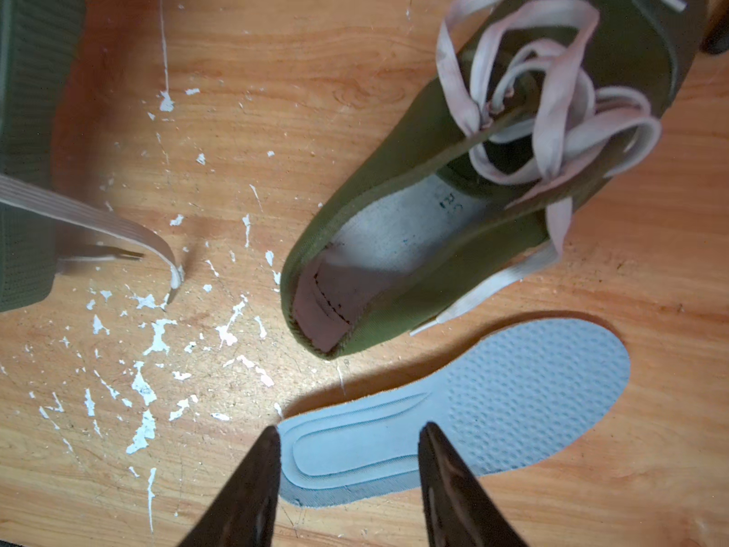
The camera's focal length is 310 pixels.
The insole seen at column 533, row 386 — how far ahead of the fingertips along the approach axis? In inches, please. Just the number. 3.4
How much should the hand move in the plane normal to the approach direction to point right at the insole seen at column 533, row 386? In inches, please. right: 4.6, then down: 2.7
